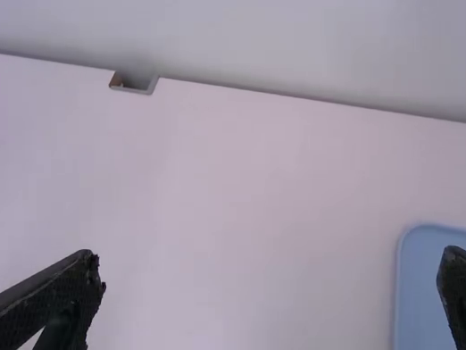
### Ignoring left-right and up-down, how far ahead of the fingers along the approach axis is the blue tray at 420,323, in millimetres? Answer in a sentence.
The forward offset of the blue tray at 420,323 from the gripper's fingertips along the gripper's axis is 150 millimetres.

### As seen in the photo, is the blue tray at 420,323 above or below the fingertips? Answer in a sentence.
The blue tray at 420,323 appears below the fingertips in the photo.

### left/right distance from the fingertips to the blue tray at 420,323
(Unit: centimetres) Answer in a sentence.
Lining my fingers up with the blue tray at 420,323 takes a sideways move of 14.5 centimetres right.

